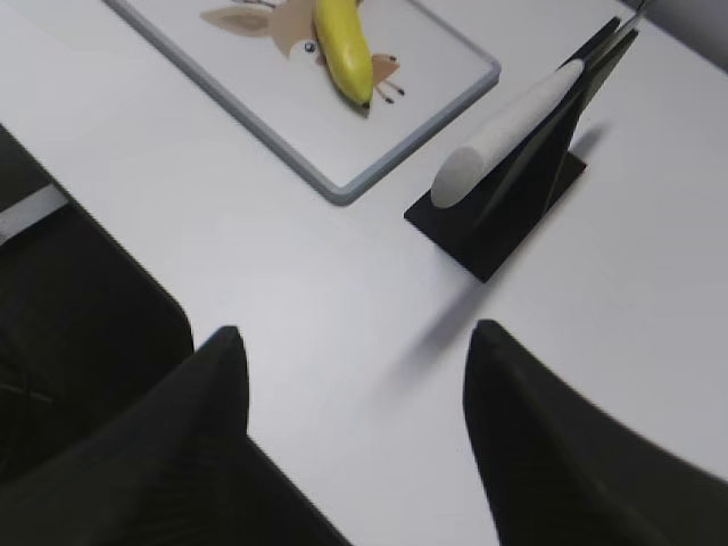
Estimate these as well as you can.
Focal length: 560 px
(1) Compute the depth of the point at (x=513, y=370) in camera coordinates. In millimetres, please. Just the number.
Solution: 96
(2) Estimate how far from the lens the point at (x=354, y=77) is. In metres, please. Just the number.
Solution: 0.431
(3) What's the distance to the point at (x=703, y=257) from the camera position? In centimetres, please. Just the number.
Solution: 44.8
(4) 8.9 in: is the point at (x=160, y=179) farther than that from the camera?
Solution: yes
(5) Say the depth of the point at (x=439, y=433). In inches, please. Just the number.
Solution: 13.4
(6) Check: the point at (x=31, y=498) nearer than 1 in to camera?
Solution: no
